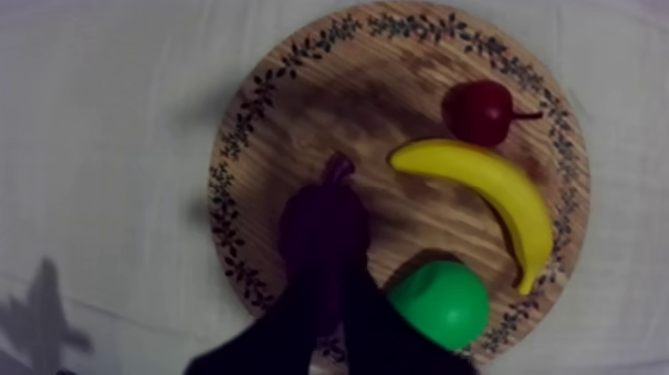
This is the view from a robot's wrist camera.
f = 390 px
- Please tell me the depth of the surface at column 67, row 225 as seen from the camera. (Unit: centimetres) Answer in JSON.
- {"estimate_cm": 31.7}
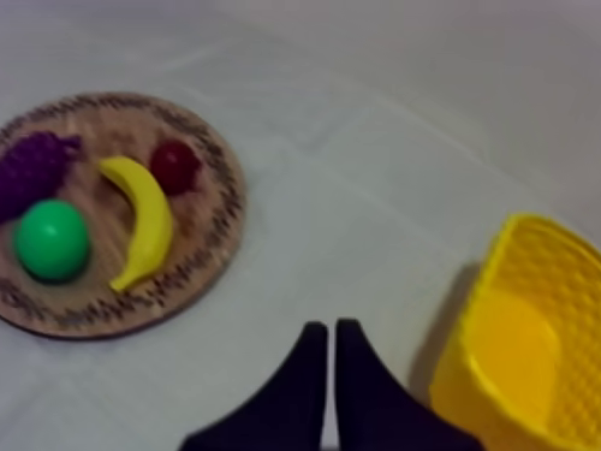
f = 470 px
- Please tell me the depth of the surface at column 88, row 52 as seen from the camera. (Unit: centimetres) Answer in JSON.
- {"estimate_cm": 57.2}
